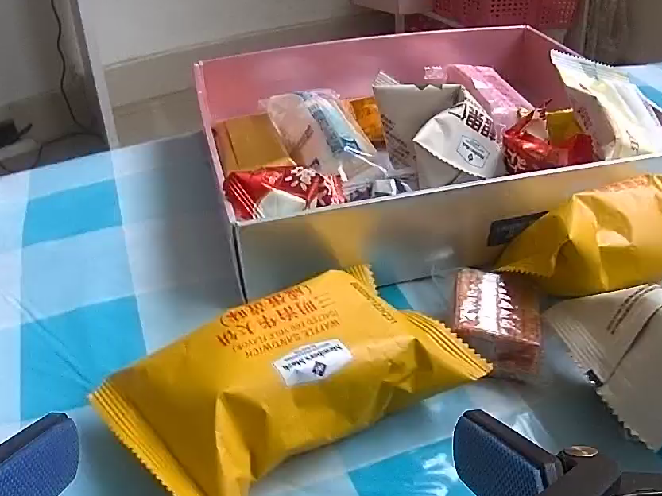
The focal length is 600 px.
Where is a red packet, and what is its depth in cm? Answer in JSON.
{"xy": [265, 193], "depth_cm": 23.4}
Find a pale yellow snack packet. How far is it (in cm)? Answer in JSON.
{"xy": [300, 369], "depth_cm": 17.4}
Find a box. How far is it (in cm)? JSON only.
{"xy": [415, 236], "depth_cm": 24.1}
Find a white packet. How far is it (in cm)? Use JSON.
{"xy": [657, 362], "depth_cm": 15.9}
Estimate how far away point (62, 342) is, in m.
0.241
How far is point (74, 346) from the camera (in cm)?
23.9
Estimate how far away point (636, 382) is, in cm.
16.3
